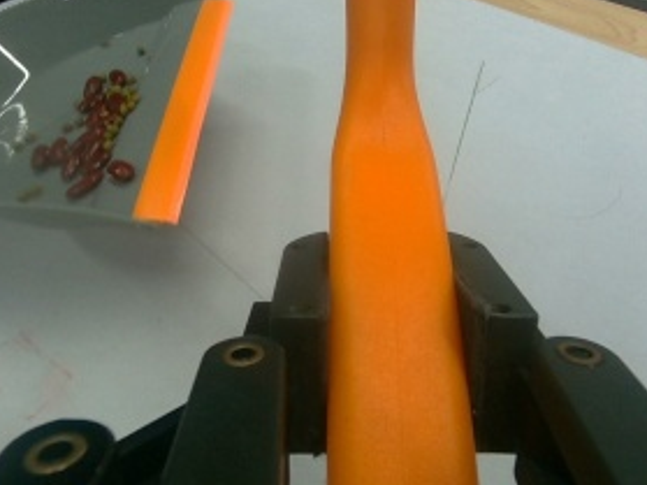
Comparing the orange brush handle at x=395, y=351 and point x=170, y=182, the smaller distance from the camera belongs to the orange brush handle at x=395, y=351.
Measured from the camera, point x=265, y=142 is 31.6cm away.
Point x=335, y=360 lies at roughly 8.1cm from the camera.
